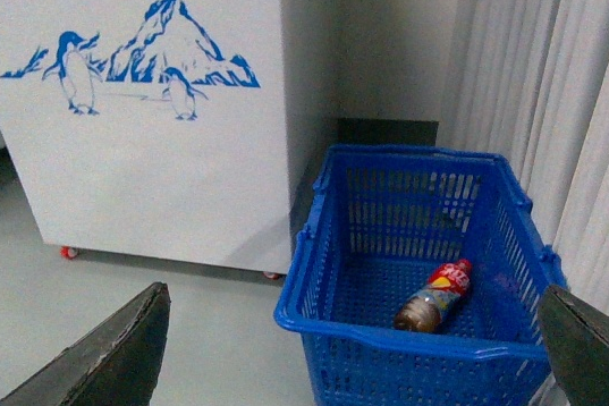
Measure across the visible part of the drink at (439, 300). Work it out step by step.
Physical size ≈ 5.6 cm
Edges: (423, 287), (450, 309)
Apparent size = √((450 - 423)² + (309 - 287)²) = 35 px
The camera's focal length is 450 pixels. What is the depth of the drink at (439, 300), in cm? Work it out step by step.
Depth = focal length × physical size / apparent size = 450 × 5.6 / 35 = 72.0 cm
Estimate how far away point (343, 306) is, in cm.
80.3
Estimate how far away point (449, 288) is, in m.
0.760
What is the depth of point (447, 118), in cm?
110.8
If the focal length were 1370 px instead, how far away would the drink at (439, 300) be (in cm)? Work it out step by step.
Depth = focal length × physical size / apparent size = 1370 × 5.6 / 35 = 219.2 cm
